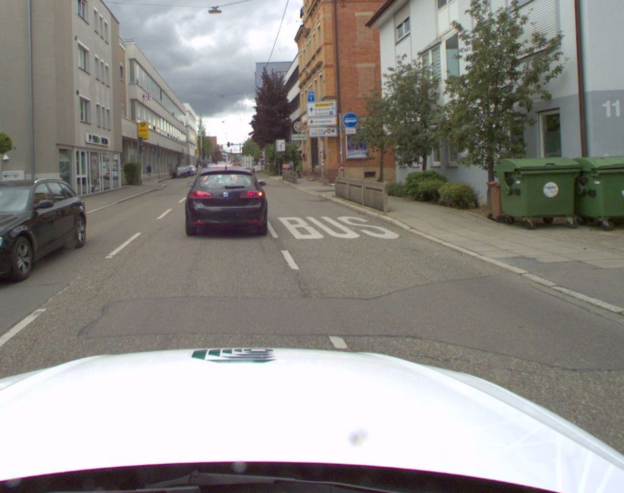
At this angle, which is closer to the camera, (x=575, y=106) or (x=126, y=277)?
(x=126, y=277)

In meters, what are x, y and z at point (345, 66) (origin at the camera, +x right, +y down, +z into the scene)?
(1.91, -10.77, 29.76)

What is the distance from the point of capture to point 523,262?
26.7 ft

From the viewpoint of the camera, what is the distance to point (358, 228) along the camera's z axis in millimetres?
11962

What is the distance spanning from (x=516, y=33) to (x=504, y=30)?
88cm

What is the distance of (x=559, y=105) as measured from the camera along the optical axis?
1260 centimetres

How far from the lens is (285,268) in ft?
24.2

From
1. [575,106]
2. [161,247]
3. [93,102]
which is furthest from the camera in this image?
[93,102]

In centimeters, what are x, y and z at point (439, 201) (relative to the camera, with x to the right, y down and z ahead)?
(371, -145, 1607)

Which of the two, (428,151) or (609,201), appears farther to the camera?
(428,151)

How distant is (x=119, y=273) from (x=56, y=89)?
55.4 feet

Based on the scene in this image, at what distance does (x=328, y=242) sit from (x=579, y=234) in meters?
4.66

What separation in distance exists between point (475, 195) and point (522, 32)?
5.34 meters

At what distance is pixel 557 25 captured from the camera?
12314mm

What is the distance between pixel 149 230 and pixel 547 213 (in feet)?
28.5

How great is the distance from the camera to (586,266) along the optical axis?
785 centimetres

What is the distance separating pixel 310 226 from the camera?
12287 millimetres

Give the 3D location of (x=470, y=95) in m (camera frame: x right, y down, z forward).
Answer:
(3.73, -3.64, 12.50)

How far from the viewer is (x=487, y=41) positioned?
12727mm

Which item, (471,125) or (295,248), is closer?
(295,248)

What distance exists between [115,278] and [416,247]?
17.6 feet

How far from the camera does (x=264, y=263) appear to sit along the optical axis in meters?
7.68

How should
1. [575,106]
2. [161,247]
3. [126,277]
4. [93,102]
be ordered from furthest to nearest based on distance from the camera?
[93,102], [575,106], [161,247], [126,277]
